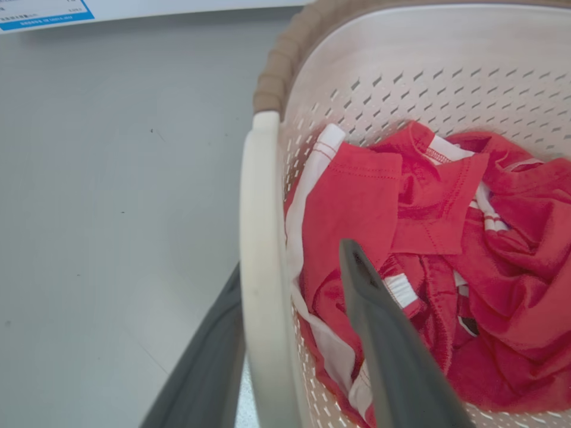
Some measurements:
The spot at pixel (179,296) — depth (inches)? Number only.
7.7
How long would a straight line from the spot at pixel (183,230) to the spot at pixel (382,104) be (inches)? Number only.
6.0
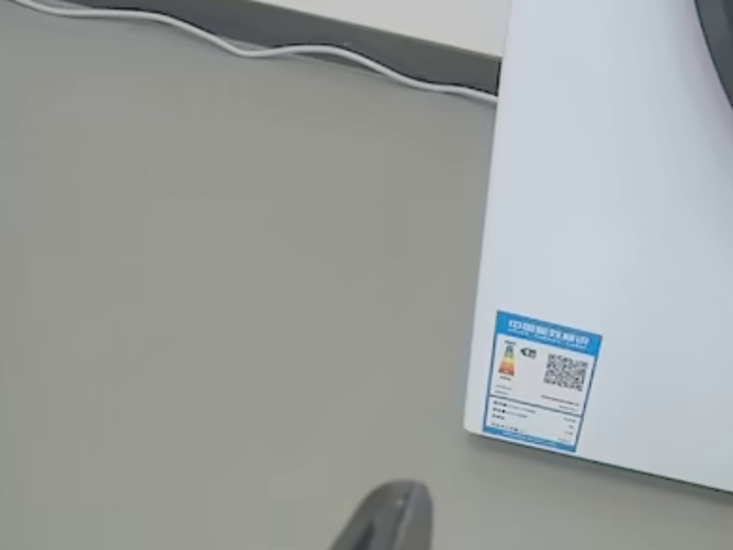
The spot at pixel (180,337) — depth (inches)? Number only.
28.9
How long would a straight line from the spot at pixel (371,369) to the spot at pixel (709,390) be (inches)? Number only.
10.6
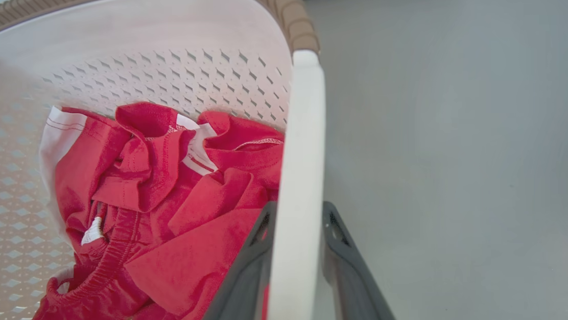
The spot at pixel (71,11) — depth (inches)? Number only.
5.4
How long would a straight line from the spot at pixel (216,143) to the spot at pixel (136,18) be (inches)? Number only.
3.2
